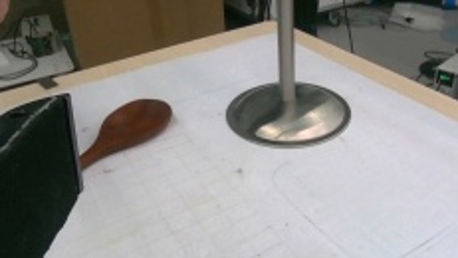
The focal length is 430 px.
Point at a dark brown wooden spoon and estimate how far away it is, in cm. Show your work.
Location: (135, 122)
Edge pixels: (94, 143), (168, 105)
Apparent span = √((168 - 94)² + (143 - 105)²) = 83 px
True span ≈ 9.8 cm
Distance from the camera = focal length × true span / apparent span = 430 × 9.8 / 83 = 50.8 cm
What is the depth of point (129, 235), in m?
0.363
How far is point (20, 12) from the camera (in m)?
2.708
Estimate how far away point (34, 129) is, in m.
0.074
